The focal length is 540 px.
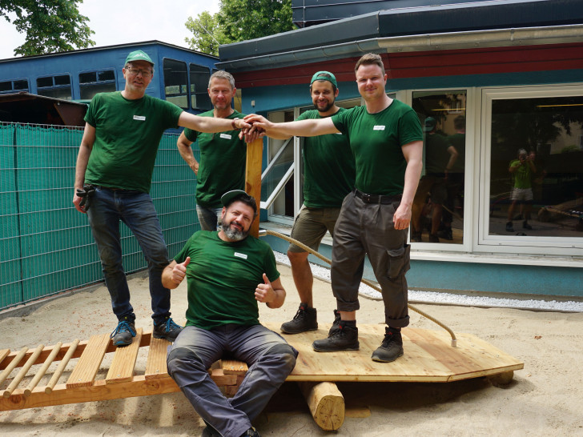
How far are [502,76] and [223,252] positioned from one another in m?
4.11

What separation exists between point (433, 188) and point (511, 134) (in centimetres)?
104

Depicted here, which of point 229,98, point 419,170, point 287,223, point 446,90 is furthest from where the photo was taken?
point 287,223

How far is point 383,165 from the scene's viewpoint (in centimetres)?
347

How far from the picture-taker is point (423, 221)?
6.46 m

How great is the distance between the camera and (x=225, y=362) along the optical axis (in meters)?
3.39

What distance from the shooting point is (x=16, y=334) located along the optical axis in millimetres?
5098

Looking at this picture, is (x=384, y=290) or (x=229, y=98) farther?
(x=229, y=98)

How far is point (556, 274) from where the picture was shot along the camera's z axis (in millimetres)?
5910

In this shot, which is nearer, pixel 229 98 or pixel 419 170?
pixel 419 170

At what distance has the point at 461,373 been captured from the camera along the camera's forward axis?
351 centimetres

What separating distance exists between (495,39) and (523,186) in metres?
1.75

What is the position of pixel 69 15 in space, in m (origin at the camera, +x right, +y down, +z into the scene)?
(-8.13, -7.42, 19.77)

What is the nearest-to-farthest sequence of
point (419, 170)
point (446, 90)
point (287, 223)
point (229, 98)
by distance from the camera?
point (419, 170), point (229, 98), point (446, 90), point (287, 223)

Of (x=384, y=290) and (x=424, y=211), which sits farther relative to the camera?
(x=424, y=211)

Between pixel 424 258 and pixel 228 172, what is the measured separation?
2953mm

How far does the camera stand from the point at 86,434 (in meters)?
3.19

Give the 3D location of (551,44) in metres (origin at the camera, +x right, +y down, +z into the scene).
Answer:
(2.69, -1.80, 5.59)

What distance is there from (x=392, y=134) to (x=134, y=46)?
770cm

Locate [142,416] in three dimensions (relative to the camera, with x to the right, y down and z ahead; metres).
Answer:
(-0.96, 1.28, 3.49)

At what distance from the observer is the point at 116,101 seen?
3.88 meters

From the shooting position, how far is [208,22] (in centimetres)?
3794

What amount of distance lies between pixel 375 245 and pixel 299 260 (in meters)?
0.86
